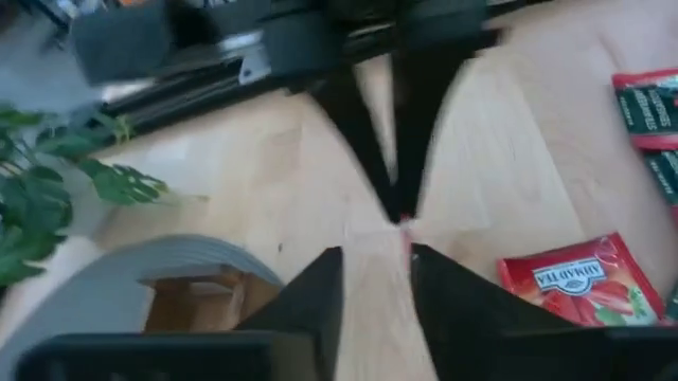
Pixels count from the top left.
Query: Relative to the gripper, how far over to the left or right is the green plant near [46, 139] in cm?
Result: Just about 27.3 centimetres to the left.
Query: In the wrist camera image, what side-to-side and up-down translation aligns the tool tip with the red sachet near [583, 279] in cm?
Result: Approximately 11.3 centimetres to the right and 4.5 centimetres down.
Query: How far is it, along the gripper's heading, from the fingertips to the red sachet near [583, 279] in cm?
Result: Estimated 5.3 centimetres.
Query: I need the approach-axis distance from the fingertips to the green plant near [46, 139]. [cm]
Result: Roughly 20.2 centimetres ahead of the tips.
